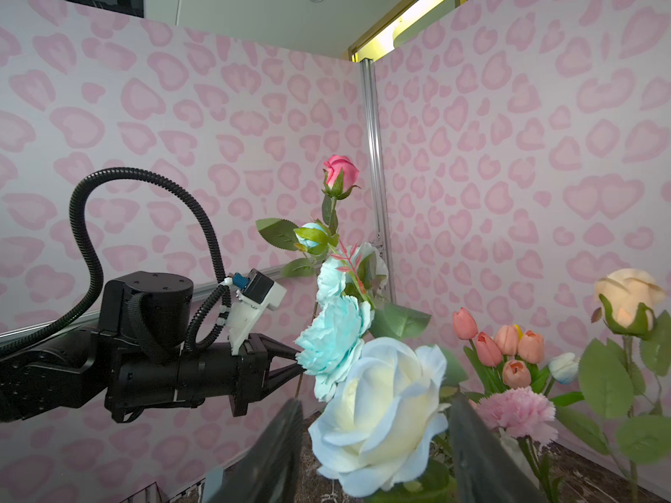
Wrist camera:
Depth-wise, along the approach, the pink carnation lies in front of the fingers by 4.3 inches.
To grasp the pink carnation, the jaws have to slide right.
